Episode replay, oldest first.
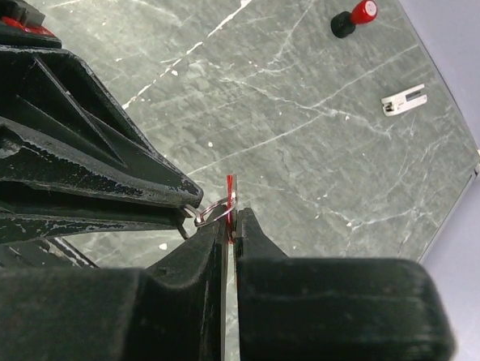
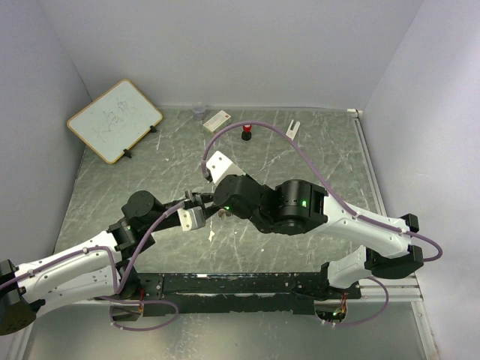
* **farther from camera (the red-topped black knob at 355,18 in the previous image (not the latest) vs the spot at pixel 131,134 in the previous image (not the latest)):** The red-topped black knob at 355,18 in the previous image (not the latest).
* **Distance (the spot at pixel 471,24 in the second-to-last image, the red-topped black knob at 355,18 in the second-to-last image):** 0.253 meters.
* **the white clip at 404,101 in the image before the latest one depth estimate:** 0.592 meters.
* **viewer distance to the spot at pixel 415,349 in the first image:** 0.029 meters.
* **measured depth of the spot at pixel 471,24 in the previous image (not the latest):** 0.574 meters.
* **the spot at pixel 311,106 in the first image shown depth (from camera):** 0.541 meters.
